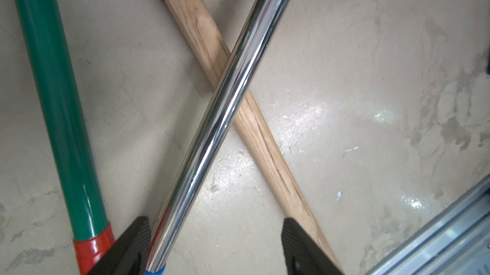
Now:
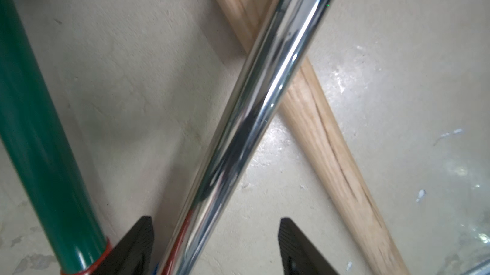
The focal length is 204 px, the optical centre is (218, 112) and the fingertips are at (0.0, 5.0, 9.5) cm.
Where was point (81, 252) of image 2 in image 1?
[92, 223]
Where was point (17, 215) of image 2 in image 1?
[24, 210]
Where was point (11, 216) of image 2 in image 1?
[18, 211]
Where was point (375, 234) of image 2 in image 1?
[306, 221]
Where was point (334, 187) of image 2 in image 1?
[274, 184]
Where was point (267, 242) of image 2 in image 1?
[230, 235]
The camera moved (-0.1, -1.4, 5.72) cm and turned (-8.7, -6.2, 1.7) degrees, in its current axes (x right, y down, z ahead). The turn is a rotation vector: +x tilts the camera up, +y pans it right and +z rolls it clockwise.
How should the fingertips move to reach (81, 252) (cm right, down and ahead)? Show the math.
In image 1: (92, 223)
Lens distortion: small
Without the rotation = (92, 223) rotated by (8.7, 6.2, -1.7) degrees = (130, 184)
Parallax in y = 184 − 252 = -68 px
Pixels from centre = 184 − 112 = 72 px
Depth = (focal length × move down − pixels from centre × move ahead) ÷ parallax = (204 × (-1.4) − 72 × 5.72) ÷ (-68) = (-285.6 − 411.84) ÷ (-68) = -697.44 ÷ (-68) = 10.3 cm
Right of the camera ≈ -6.9 cm
Down from the camera ≈ 6.6 cm
From the fingertips = (right, down, depth) − fingertips = (-6.9, 6.6, 10.3) − (0.0, 5.0, 9.5) = (-6.9, 1.6, 0.8) cm
Is that point where the fingertips would close? no
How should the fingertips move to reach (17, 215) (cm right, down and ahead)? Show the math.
In image 1: (24, 210)
Lens distortion: small
Without the rotation = (24, 210) rotated by (8.7, 6.2, -1.7) degrees = (73, 172)
Parallax in x = 73 − 17 = 56 px
Pixels from centre = 73 − 218 = -145 px
Depth = (focal length × move right − pixels from centre × move ahead) ÷ parallax = (204 × (-0.1) − (-145) × 5.72) ÷ 56 = (-20.4 − (-829.4)) ÷ 56 = 809 ÷ 56 = 14.4 cm
Right of the camera ≈ -14.2 cm
Down from the camera ≈ 6.8 cm
From the fingertips = (right, down, depth) − fingertips = (-14.2, 6.8, 14.4) − (0.0, 5.0, 9.5) = (-14.2, 1.8, 4.9) cm
Is that point where the fingertips would close? no
